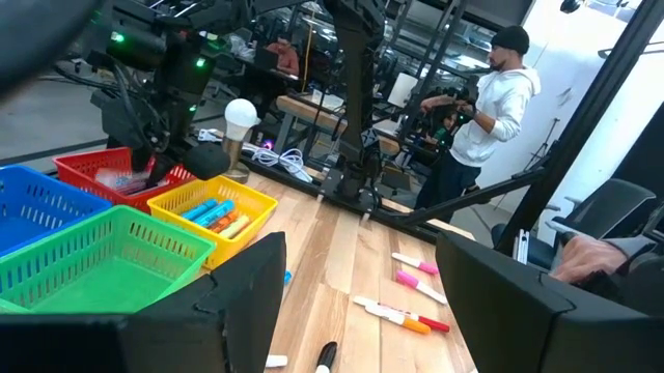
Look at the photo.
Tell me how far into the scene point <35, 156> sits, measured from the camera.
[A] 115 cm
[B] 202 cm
B
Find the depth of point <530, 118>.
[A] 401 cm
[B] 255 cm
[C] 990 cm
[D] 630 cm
A
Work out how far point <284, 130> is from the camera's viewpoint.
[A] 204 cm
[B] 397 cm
A
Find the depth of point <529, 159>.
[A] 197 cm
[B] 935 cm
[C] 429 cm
C
